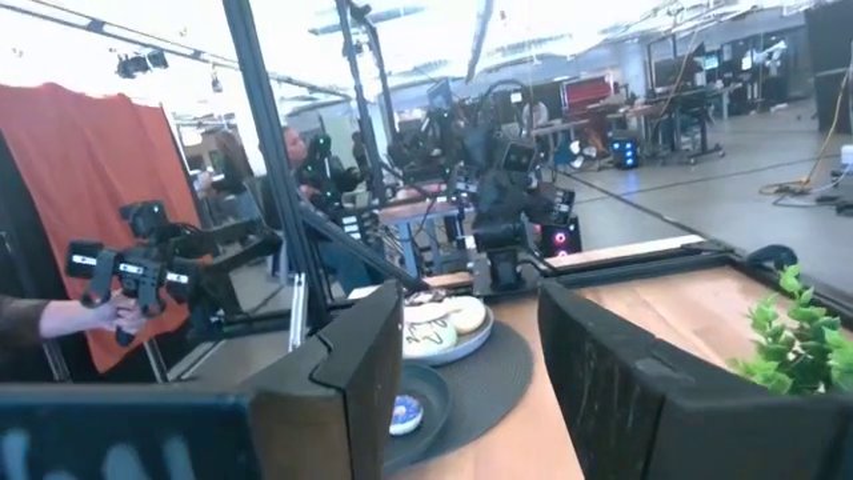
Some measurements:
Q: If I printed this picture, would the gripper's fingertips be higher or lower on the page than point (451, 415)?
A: Higher
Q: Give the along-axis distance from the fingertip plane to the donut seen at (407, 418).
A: Roughly 260 millimetres
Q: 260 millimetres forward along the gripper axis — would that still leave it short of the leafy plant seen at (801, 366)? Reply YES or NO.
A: NO
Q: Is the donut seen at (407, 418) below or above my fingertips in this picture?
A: Below
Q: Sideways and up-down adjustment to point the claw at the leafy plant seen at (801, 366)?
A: 204 millimetres to the right and 98 millimetres down
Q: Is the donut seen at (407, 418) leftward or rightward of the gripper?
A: Left
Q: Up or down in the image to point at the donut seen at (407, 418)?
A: Down
